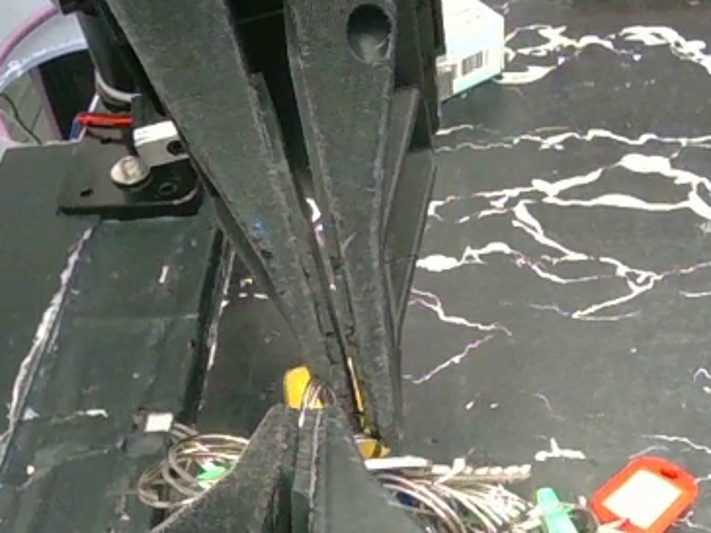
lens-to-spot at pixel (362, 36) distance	15 cm.
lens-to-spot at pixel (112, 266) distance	38 cm.
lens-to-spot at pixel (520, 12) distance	49 cm.
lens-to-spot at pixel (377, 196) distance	15 cm.
